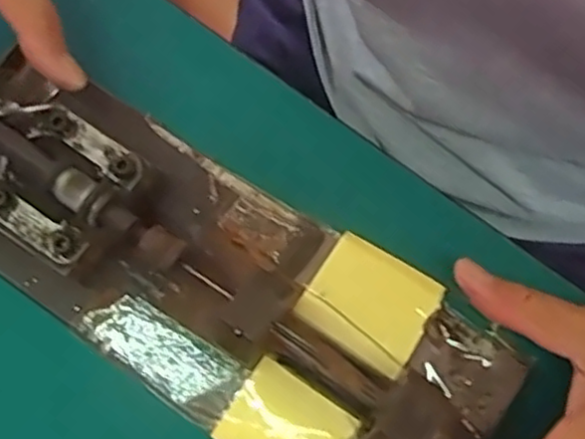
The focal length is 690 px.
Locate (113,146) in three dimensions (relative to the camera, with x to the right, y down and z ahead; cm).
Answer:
(-7.8, -3.2, 30.1)

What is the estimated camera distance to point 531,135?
36.3 centimetres

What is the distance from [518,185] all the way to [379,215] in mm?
121

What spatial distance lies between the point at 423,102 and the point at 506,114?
0.046 meters

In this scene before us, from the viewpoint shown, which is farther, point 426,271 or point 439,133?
point 439,133

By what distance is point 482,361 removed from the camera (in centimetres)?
29.7

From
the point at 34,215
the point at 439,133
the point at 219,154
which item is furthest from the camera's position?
the point at 439,133

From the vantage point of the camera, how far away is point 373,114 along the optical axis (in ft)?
1.382

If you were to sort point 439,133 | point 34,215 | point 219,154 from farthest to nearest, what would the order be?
1. point 439,133
2. point 219,154
3. point 34,215

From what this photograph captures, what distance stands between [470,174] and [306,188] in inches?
5.12

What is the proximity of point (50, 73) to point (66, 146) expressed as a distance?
3.2cm

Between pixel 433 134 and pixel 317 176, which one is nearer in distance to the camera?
pixel 317 176

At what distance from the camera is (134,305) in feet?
1.006

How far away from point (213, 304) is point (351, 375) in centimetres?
7.2

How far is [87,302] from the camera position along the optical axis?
1.005ft

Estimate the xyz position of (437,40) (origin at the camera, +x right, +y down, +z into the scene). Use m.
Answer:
(0.072, -0.089, 0.344)

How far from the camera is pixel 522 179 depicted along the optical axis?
15.37 inches

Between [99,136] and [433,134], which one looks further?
[433,134]

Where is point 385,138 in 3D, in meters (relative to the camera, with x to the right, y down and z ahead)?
(0.057, -0.049, 0.422)

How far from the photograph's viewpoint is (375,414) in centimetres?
25.9

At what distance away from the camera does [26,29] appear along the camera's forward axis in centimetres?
28.5

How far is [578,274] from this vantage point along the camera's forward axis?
434 millimetres

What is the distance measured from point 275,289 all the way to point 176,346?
2.76 inches
